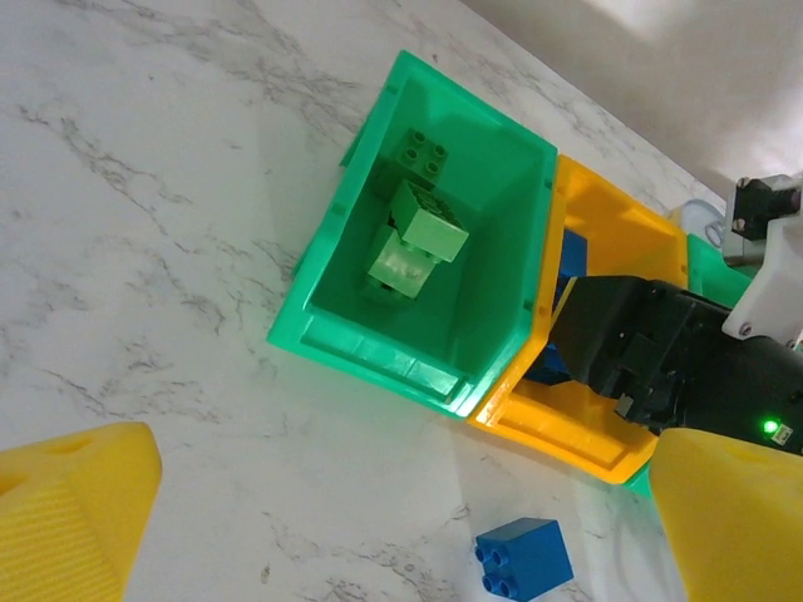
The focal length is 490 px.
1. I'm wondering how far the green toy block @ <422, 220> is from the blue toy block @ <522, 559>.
192 millimetres.
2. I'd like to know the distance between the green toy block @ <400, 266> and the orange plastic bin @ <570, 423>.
137 millimetres.
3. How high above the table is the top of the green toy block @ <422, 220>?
81 millimetres.
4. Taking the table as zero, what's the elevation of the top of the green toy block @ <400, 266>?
57 millimetres.
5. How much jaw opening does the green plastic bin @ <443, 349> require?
120 millimetres.
